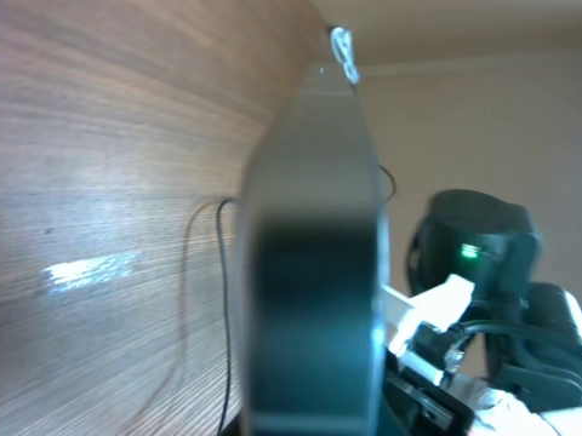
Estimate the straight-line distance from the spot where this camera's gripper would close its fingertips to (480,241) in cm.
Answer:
17.0

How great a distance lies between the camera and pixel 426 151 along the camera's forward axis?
3.023 ft

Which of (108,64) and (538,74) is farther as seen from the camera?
(538,74)

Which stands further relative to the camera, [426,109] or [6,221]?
[426,109]

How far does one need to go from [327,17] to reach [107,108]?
57.1cm

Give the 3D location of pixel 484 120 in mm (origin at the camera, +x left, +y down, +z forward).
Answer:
(-446, -225, 873)

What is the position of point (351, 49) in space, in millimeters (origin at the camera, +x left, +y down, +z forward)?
(-131, -366, 842)

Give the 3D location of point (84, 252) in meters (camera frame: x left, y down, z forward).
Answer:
(0.139, 0.023, 0.275)

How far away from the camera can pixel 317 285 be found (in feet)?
0.173

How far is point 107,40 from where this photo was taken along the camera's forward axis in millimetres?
290

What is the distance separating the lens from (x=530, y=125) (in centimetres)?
84.0

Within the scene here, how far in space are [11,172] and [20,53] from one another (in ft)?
0.224

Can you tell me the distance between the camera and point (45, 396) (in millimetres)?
252

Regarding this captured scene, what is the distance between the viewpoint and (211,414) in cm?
6.5

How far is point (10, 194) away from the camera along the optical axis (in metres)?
0.230

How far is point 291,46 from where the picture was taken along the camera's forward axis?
1.977 feet

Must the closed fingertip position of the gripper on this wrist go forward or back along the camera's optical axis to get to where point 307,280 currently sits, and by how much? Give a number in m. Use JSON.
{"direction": "back", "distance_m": 0.042}

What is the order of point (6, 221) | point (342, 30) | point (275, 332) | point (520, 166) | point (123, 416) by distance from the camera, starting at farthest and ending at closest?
point (520, 166)
point (342, 30)
point (123, 416)
point (6, 221)
point (275, 332)

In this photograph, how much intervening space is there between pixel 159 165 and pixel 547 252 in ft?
2.818

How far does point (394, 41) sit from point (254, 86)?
47.1 centimetres

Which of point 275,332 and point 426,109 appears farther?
point 426,109

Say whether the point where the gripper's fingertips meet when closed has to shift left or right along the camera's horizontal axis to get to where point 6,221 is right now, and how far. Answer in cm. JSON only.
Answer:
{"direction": "left", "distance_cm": 16.4}

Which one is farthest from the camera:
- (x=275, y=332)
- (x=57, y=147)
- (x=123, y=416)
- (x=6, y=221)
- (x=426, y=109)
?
(x=426, y=109)

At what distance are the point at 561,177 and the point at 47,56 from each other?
3.091 ft

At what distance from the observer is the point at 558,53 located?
81.4 cm

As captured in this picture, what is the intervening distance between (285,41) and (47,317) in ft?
1.586

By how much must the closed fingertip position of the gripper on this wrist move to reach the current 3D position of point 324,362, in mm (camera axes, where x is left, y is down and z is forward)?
(1, -14, -40)
